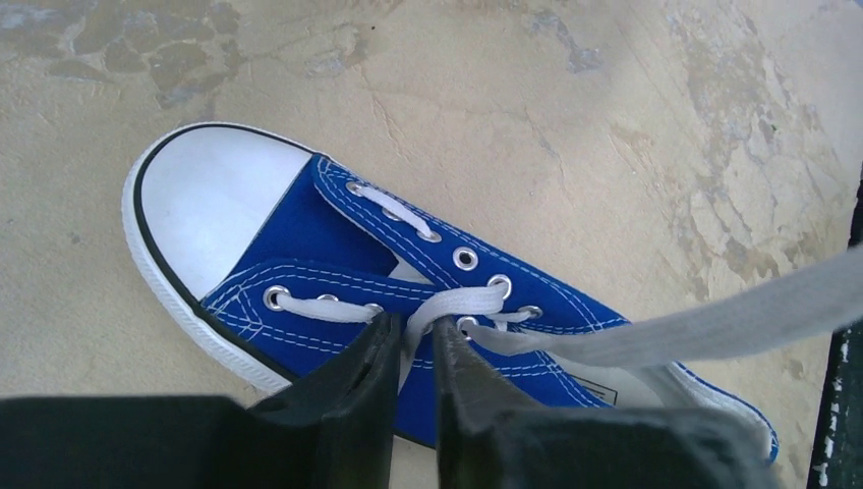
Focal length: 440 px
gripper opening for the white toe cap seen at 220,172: 5 centimetres
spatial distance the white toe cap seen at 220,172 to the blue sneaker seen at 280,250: 4 centimetres
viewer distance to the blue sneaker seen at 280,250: 15 centimetres
